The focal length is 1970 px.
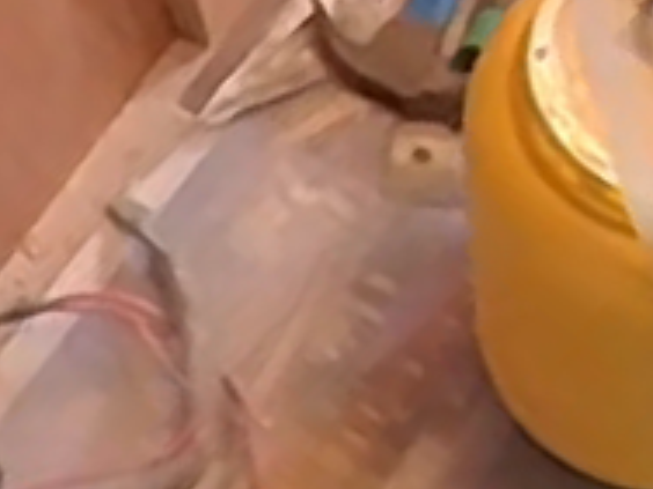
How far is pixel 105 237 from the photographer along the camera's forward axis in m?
0.844

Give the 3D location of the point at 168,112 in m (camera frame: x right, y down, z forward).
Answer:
(-0.070, -0.059, 0.887)

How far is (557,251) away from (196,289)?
0.234m

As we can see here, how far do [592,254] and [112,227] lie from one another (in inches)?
11.52

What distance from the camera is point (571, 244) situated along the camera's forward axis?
2.017 ft

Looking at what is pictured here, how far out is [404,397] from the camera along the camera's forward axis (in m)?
0.793

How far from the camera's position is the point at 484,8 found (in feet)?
2.830

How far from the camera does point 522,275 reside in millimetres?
645

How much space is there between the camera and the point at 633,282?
0.606 m

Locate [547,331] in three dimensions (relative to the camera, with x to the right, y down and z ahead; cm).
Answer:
(7.4, 2.9, 66.2)

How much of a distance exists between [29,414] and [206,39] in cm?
19.0

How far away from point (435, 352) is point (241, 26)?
21.3 cm

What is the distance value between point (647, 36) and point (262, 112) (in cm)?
27.1

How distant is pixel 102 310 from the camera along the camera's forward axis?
81.6cm

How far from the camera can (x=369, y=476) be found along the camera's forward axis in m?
0.780

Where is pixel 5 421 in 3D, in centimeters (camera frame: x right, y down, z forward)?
(-13.2, 7.3, 83.6)

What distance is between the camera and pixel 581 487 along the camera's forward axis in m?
0.751
